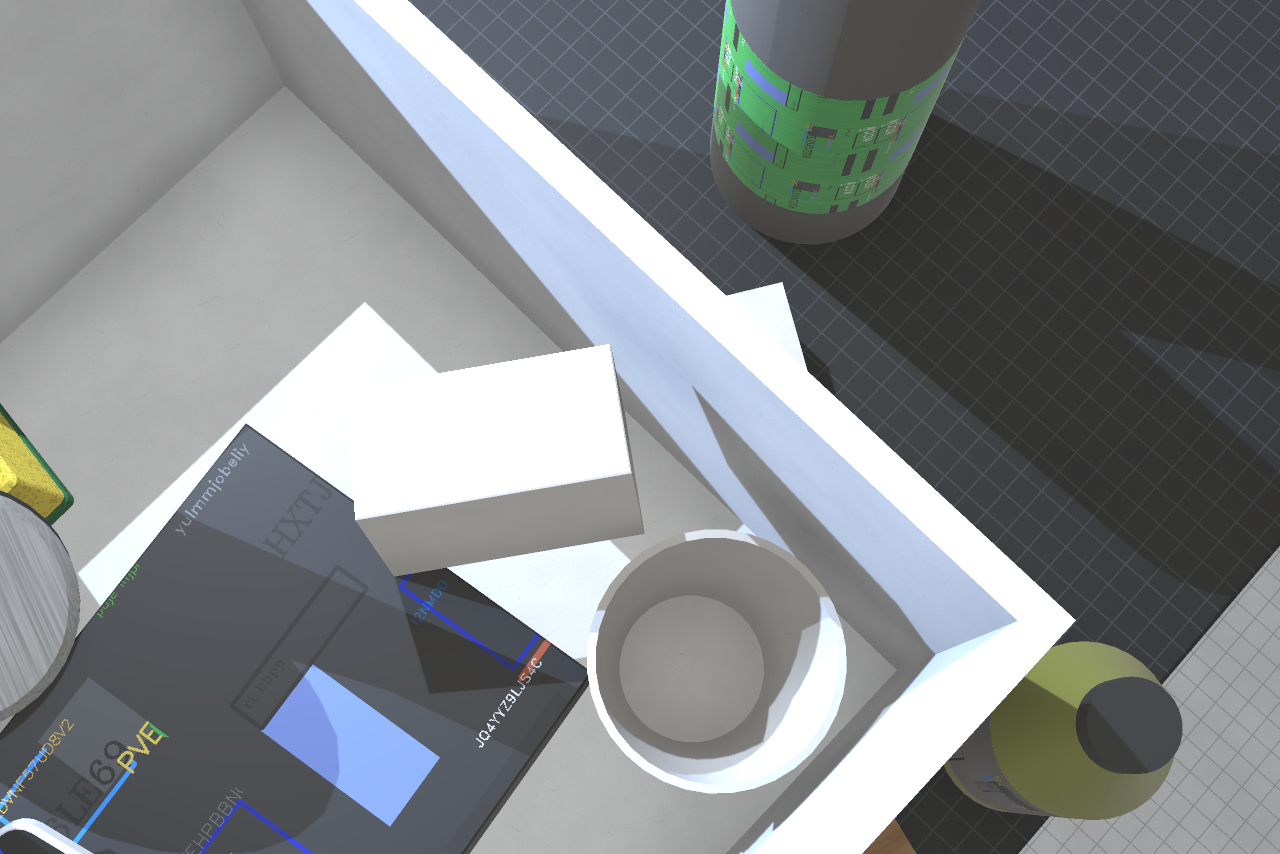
From this vantage point, how far off is the bottle located at <1073, 738>?

0.517 meters

Out of the cup located at <716, 661> and the block located at <493, 461>, which one is the farther away?

the cup

Distance from the cup located at <716, 661> to point <46, 455>?

0.303 meters

Let me know the depth of point <1148, 207>.

0.715 meters

Report the depth value at point <1085, 690>.

0.521 meters

